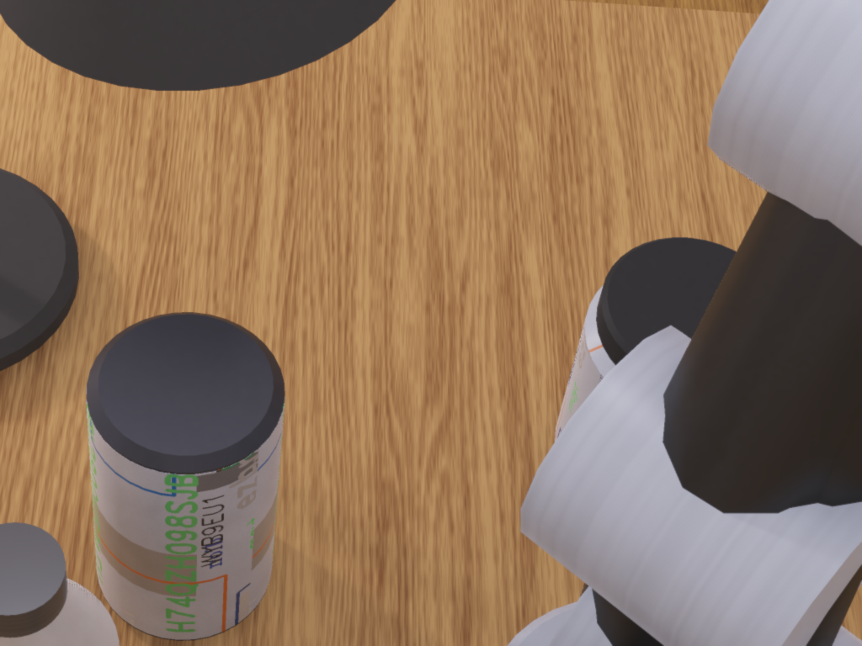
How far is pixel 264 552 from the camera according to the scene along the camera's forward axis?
0.71 m

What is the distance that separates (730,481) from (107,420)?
8.46 inches

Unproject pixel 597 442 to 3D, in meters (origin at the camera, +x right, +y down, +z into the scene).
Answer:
(0.047, 0.034, 0.558)

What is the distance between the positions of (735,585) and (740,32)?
47.9 cm

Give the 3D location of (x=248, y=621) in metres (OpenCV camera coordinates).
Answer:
(-0.069, 0.112, 0.740)

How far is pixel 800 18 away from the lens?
474 millimetres

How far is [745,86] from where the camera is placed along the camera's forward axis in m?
0.48

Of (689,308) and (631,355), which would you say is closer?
(631,355)

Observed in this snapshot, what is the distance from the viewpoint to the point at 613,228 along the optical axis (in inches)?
34.57

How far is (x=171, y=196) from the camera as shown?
86.3 centimetres

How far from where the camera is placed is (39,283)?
804 millimetres

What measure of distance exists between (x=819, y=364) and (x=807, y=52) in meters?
0.09

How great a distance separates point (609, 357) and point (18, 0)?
25.0 cm

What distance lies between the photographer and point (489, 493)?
0.79 m

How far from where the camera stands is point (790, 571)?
536 millimetres

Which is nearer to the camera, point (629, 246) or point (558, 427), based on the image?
point (558, 427)

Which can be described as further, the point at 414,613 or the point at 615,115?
the point at 615,115

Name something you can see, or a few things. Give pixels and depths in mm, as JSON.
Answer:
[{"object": "can", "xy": [184, 473], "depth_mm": 638}]
